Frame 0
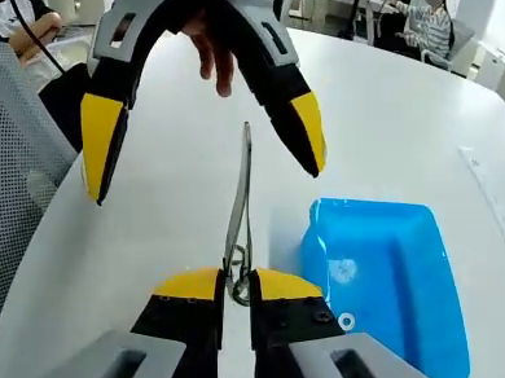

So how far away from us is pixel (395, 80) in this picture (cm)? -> 52.9
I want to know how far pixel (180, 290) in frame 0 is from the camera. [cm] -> 8.9
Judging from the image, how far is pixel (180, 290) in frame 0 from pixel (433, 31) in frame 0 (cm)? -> 231.0
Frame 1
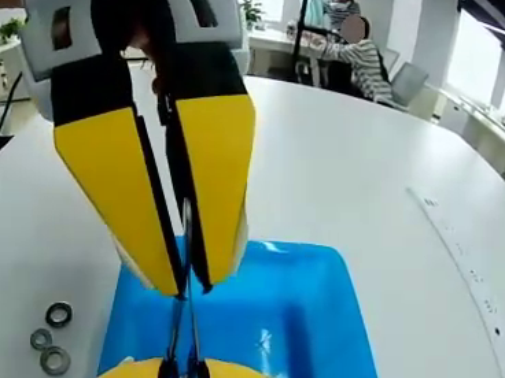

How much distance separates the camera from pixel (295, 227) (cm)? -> 25.9
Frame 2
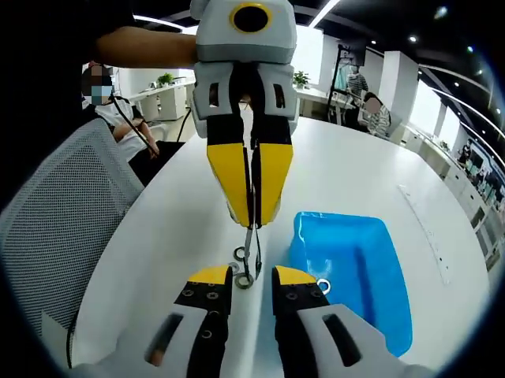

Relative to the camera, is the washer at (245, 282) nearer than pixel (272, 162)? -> No.
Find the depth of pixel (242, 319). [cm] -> 12.6
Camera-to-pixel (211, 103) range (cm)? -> 9.7
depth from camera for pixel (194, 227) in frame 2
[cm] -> 20.7
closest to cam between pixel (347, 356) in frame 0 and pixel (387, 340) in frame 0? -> pixel (347, 356) in frame 0
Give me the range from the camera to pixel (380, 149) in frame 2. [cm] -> 52.1
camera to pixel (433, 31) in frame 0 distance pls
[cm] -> 149.0
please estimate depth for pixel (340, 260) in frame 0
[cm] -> 23.4
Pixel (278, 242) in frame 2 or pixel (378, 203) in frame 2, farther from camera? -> pixel (378, 203) in frame 2
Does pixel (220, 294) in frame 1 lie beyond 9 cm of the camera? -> Yes.
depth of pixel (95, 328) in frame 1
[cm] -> 14.3
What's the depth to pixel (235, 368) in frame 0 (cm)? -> 16.7
